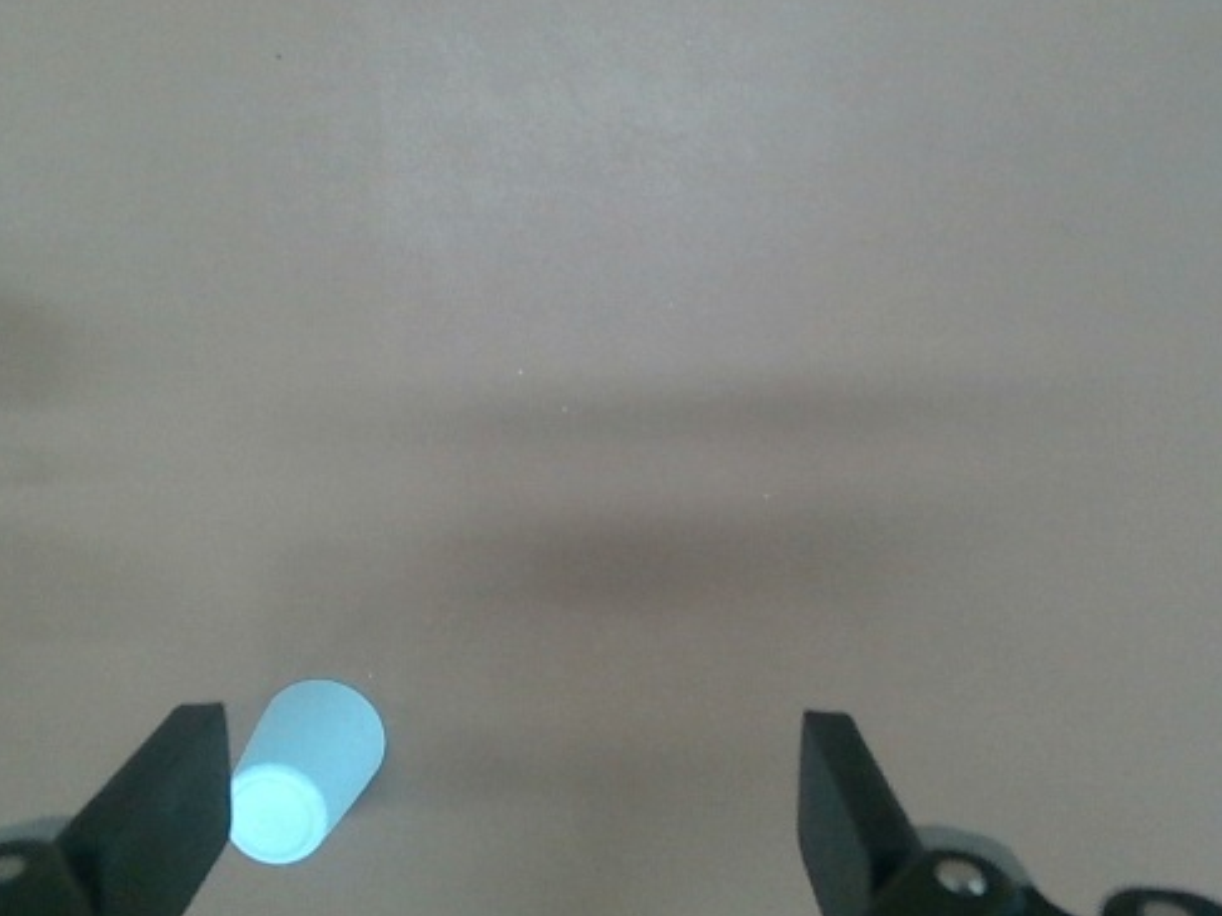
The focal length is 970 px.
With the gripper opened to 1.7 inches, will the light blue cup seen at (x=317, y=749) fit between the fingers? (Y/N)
N
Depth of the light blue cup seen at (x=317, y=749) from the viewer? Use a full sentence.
Looking through the camera, the light blue cup seen at (x=317, y=749) is about 52 centimeters away.
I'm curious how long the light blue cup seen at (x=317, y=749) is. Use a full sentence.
The length of the light blue cup seen at (x=317, y=749) is about 10 centimeters.
